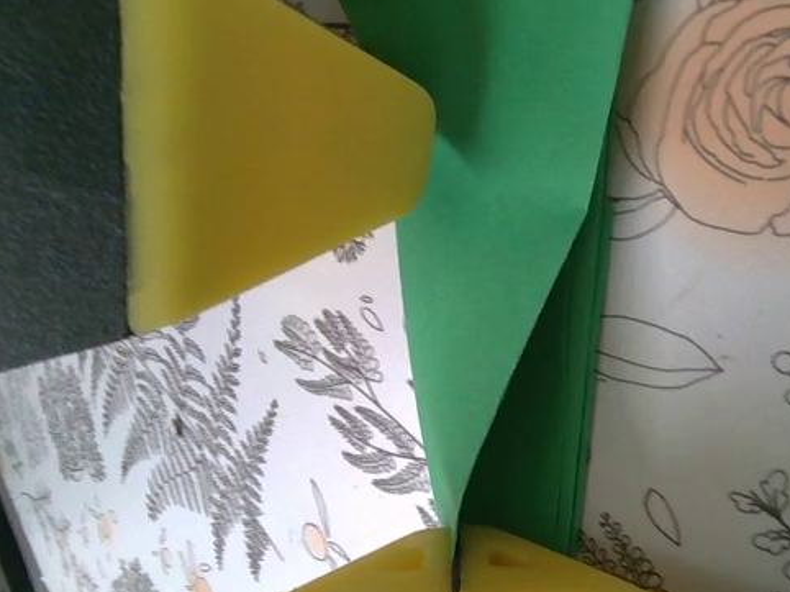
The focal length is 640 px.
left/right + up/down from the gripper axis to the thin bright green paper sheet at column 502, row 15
0.2in right; 2.8in up

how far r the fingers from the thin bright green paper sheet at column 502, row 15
3.0in

